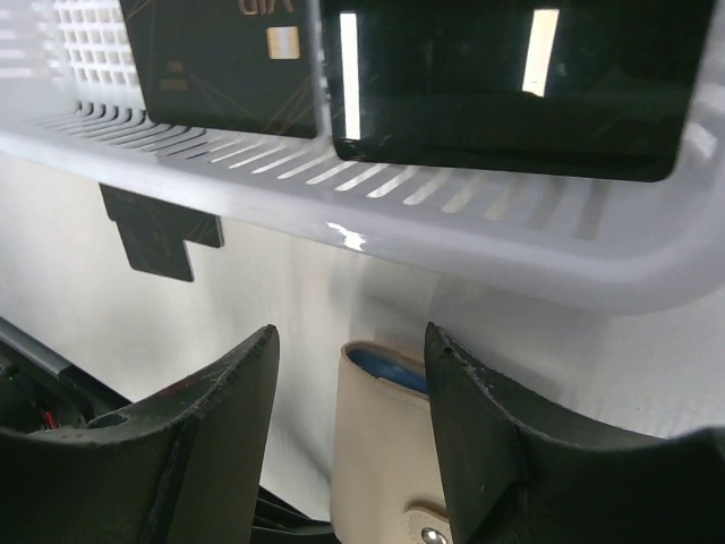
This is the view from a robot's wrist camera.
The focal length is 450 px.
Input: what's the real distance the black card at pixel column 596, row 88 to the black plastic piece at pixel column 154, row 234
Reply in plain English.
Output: The distance is about 196 mm.
